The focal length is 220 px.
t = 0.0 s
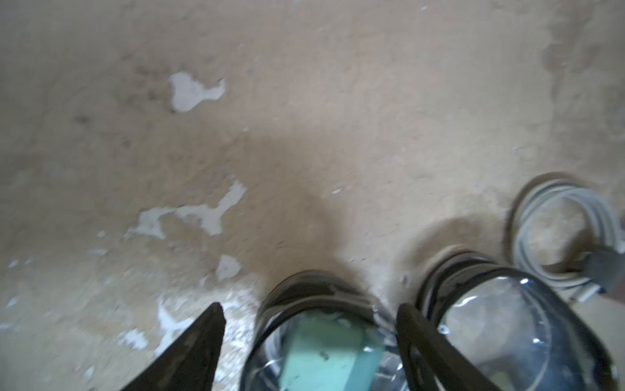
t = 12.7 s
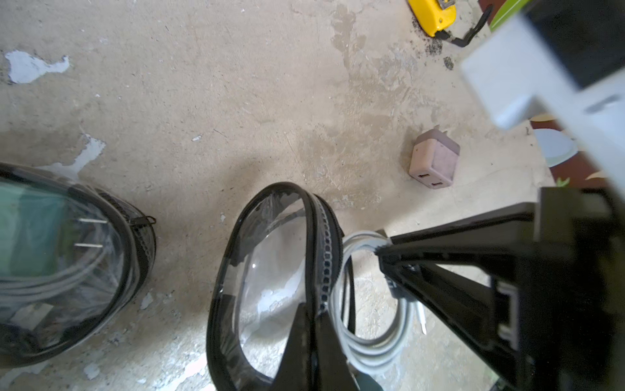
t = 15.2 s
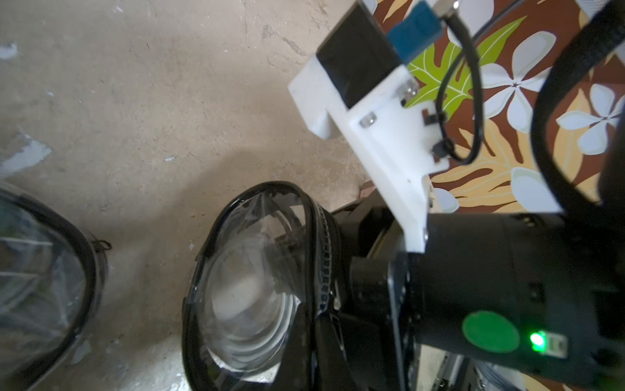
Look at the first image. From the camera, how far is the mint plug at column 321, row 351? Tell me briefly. About 10.1 cm.
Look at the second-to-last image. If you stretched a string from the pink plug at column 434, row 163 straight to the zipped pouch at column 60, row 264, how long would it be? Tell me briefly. Approximately 27.8 cm.
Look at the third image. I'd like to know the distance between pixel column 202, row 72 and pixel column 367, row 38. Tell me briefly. Just about 16.6 cm.
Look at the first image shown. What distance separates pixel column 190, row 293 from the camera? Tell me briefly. 12.9 cm, roughly.
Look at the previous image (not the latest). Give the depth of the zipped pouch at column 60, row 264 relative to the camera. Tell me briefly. It's about 11.3 cm away.
